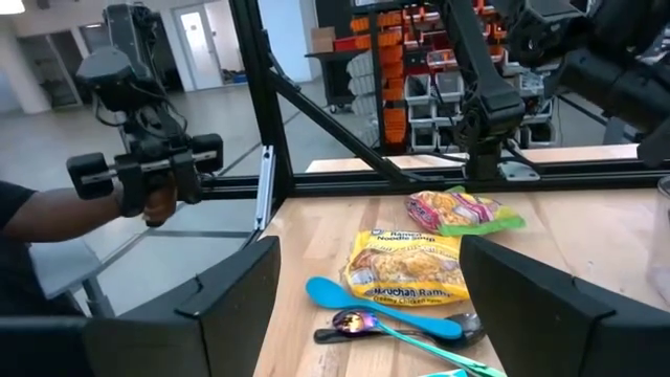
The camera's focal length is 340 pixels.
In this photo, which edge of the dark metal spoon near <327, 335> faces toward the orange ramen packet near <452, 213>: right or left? right
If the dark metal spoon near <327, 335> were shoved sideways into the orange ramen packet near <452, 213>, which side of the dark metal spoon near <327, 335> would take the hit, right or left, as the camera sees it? right
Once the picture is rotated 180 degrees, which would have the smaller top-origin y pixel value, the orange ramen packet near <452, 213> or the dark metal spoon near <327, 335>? the dark metal spoon
